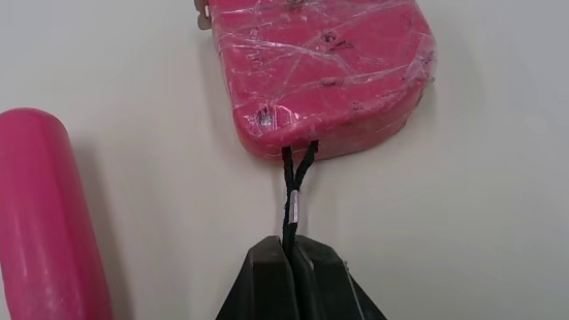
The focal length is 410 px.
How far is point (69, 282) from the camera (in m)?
0.089
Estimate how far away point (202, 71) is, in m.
0.132
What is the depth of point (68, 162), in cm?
10.4
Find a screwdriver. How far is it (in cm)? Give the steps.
Pixel: (54, 277)
Edges: (5, 293), (103, 275)
Apparent size = sqrt((103 - 5)**2 + (293 - 275)**2) = 100 px
Physical size ~ 2.1 cm
Depth = focal length * physical size / apparent size = 410 * 2.1 / 100 = 8.6 cm
